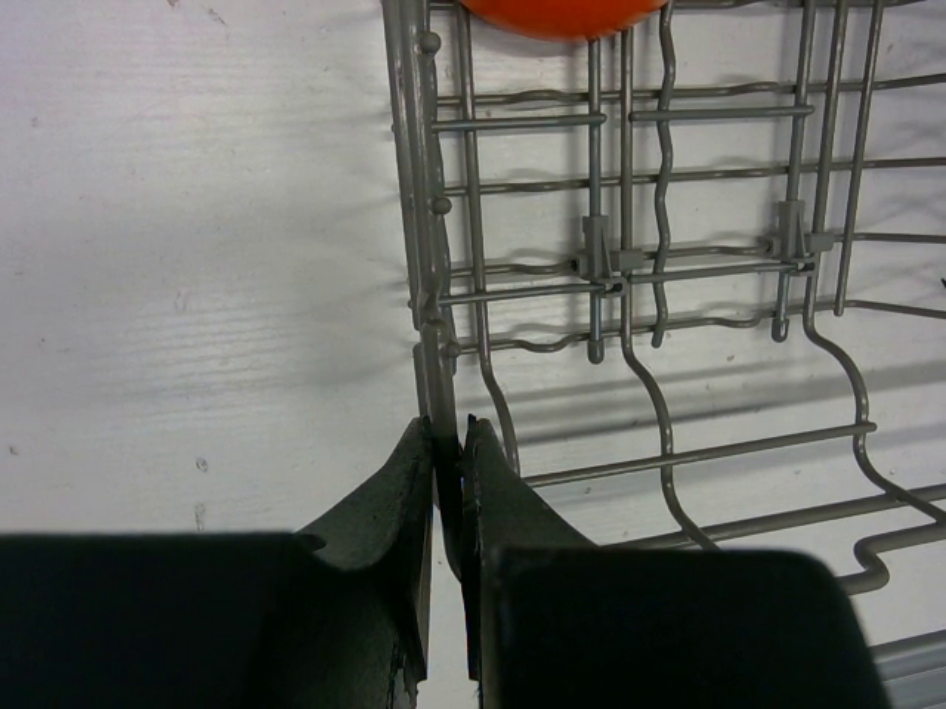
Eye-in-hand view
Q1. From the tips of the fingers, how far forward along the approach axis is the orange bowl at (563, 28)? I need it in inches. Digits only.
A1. 4.4

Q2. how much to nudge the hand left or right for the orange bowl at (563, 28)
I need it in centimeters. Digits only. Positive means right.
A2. 3.4

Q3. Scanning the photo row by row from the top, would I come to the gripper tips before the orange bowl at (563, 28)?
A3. no

